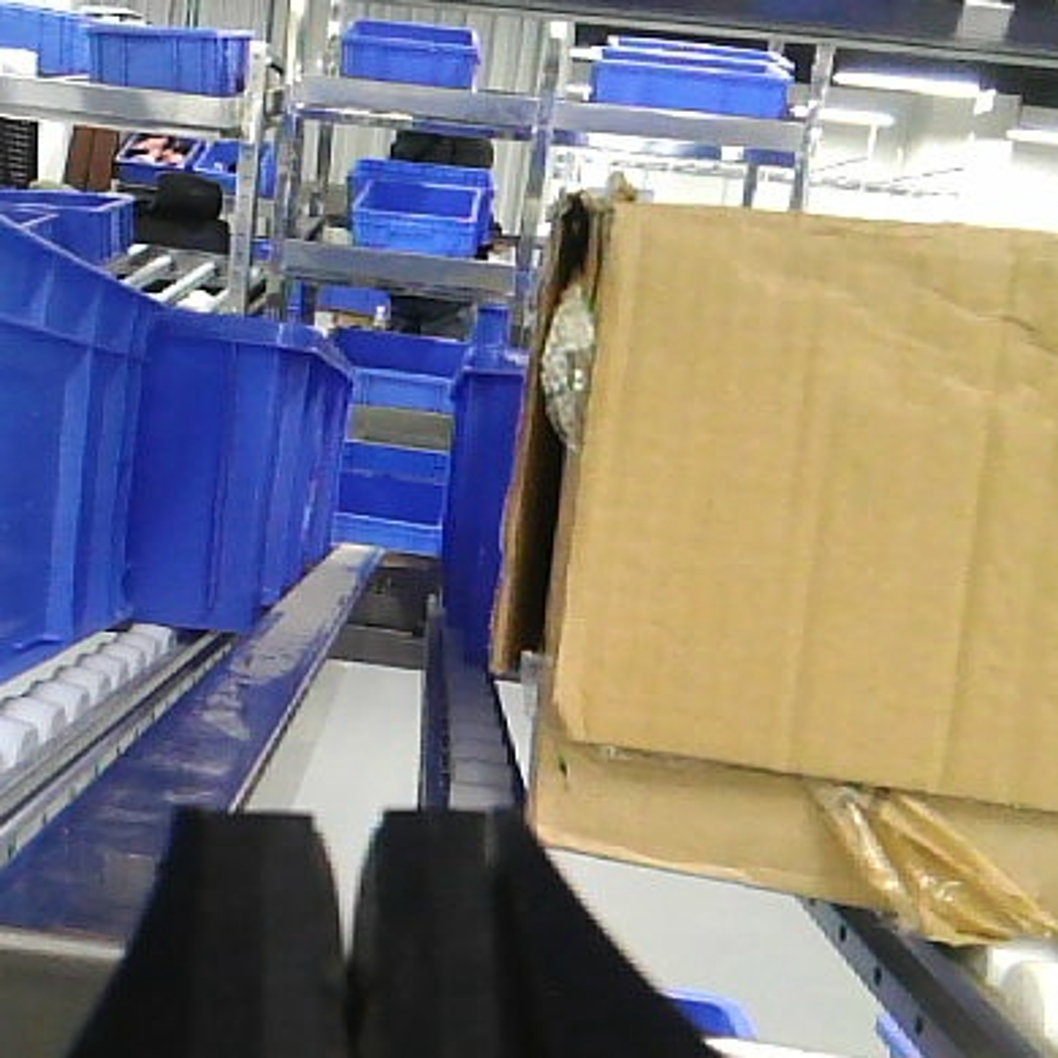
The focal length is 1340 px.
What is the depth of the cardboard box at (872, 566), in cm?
38.7
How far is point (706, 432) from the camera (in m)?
0.395
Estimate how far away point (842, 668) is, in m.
0.389
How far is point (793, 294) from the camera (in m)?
0.391
